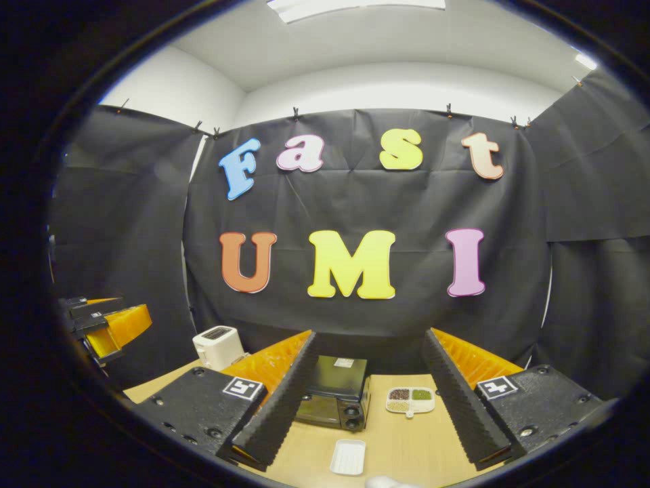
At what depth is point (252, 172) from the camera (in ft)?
3.18

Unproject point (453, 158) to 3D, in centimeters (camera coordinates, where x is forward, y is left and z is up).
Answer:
(72.6, -52.0, 41.6)

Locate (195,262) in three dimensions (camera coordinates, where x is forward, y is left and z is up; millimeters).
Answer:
(905, 633, -94)

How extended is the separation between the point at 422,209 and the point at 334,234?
0.35 metres

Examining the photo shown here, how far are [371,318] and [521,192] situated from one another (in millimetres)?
880

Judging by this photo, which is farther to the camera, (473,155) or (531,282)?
(473,155)

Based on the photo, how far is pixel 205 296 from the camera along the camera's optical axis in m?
0.93

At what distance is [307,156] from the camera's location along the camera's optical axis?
895 millimetres

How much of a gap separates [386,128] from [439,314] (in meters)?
0.92

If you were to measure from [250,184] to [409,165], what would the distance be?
28.17 inches

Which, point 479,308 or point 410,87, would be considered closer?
point 479,308

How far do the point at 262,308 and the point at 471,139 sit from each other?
125.9 cm

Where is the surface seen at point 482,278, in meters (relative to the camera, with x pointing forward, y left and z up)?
(0.646, -0.582, -0.147)

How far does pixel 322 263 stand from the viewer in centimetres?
83.6

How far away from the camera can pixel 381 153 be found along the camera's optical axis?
0.81 metres

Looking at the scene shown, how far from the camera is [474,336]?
2.040 ft

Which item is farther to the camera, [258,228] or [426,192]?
[258,228]

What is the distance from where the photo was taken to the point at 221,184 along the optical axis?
0.98 metres

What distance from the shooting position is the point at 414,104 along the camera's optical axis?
2.700ft

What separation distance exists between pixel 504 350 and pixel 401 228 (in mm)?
752

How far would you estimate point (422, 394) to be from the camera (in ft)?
1.56
